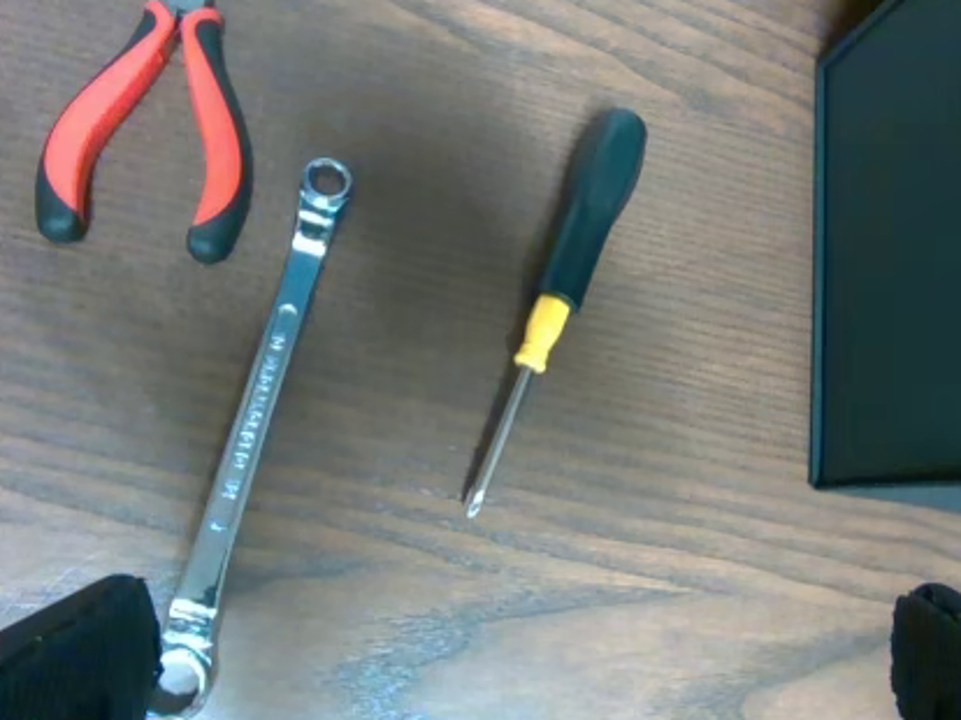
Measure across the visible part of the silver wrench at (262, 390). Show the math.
Physical size ≈ 16.7 cm
Endpoints: (171, 716), (327, 159)
Size in the image = √((327 − 171)² + (716 − 159)²) = 578 px
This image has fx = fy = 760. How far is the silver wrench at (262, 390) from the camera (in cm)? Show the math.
Distance = focal length × physical size ÷ size in the image = 760 × 16.7 ÷ 578 = 22.0 cm
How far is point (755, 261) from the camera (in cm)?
28.7
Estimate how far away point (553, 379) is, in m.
0.253
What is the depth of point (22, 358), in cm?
21.0
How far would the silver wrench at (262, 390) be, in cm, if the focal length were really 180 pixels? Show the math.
Distance = focal length × physical size ÷ size in the image = 180 × 16.7 ÷ 578 = 5.2 cm
